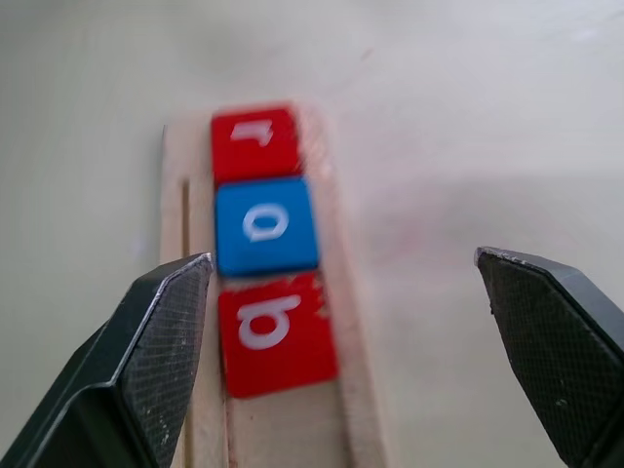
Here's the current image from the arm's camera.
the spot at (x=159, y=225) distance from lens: 0.14 metres
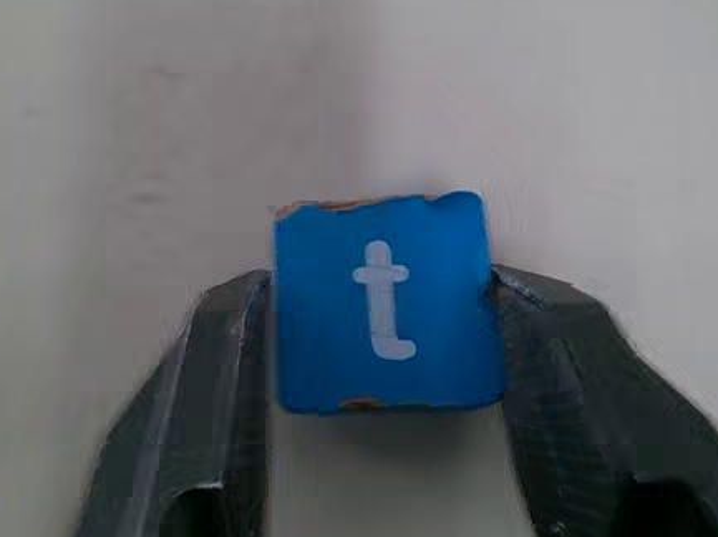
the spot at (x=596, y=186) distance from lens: 0.11 metres
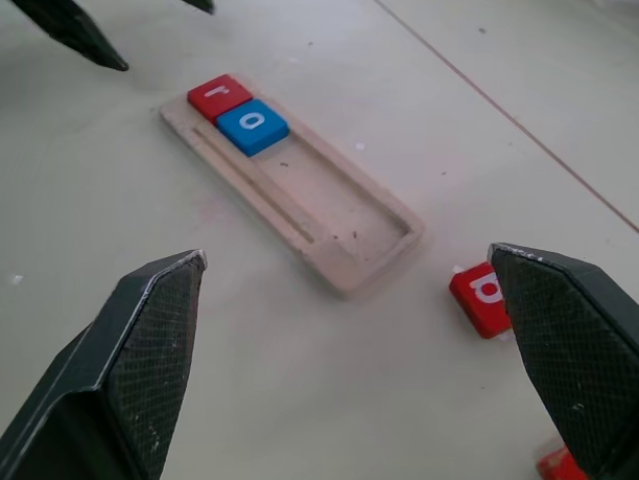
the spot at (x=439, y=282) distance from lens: 0.20 metres
